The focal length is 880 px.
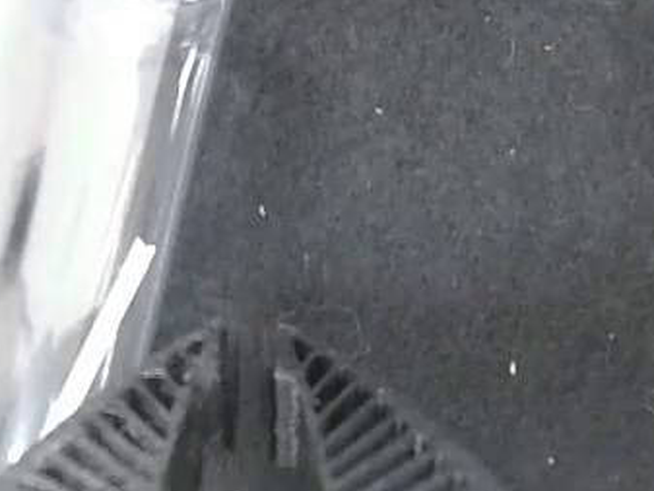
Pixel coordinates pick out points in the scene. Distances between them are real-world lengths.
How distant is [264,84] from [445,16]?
1.28 inches

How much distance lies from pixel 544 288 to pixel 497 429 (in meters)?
0.03

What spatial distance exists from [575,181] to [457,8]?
3.5 cm

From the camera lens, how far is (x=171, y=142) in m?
0.15

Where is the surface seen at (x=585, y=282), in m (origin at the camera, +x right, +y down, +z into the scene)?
(0.043, 0.006, 0.148)

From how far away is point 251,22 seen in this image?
0.15m

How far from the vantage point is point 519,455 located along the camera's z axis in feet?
0.48

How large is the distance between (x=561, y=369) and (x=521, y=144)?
38 millimetres

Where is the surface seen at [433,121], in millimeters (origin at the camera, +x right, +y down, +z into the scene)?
(18, -21, 148)

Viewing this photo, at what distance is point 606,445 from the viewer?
0.482 ft

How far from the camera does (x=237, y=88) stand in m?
0.15

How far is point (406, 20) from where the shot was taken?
14.9cm

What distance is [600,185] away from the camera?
14.8 cm

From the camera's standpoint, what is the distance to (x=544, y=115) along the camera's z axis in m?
0.15

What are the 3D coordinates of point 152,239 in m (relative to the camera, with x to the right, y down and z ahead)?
(-0.030, -0.001, 0.149)

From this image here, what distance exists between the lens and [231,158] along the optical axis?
0.15 m

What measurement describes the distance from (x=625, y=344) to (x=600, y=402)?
0.01 m

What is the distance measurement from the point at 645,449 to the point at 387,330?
4.6 centimetres
